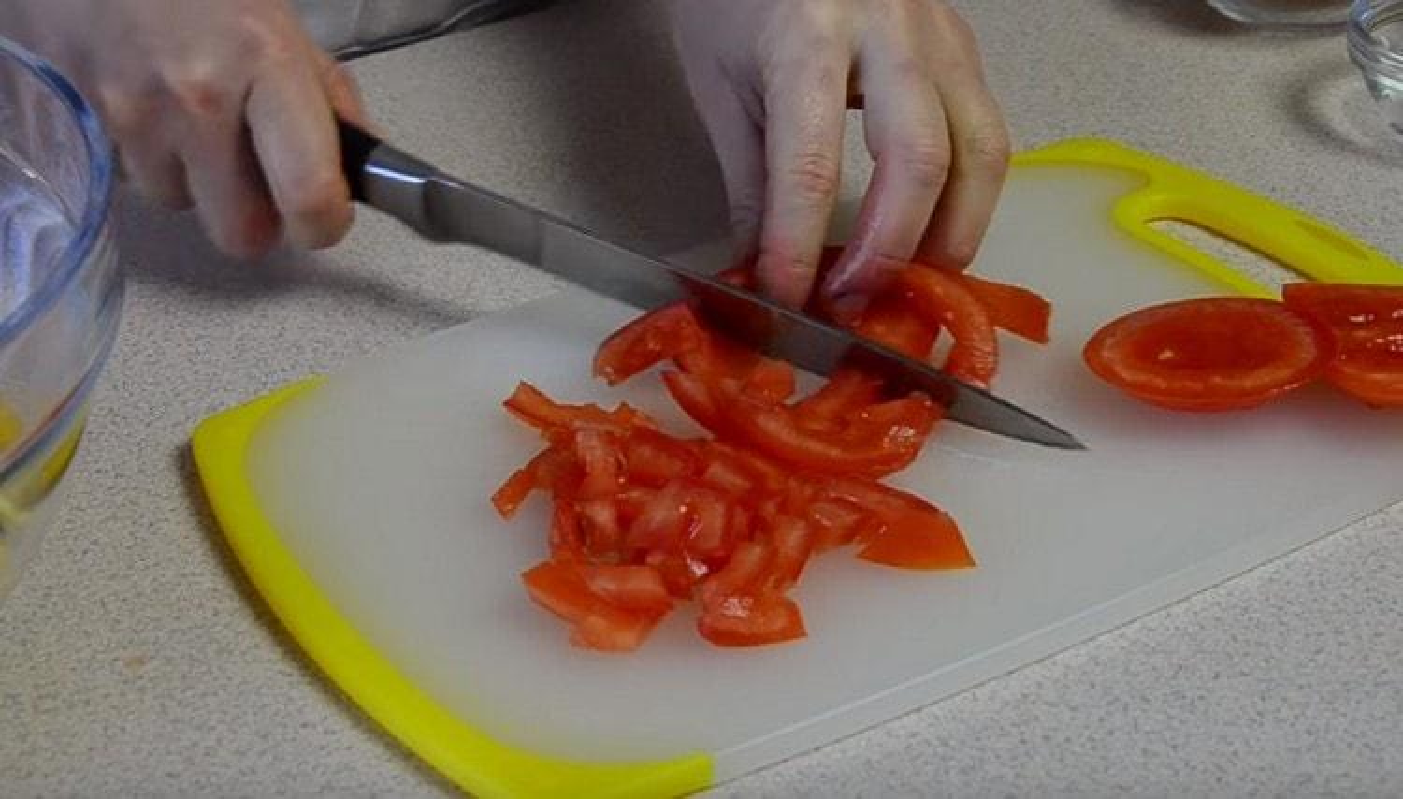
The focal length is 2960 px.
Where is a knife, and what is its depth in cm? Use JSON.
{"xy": [653, 279], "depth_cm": 78.0}
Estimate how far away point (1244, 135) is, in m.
0.912
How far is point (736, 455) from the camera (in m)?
0.733
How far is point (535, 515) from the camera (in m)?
0.738
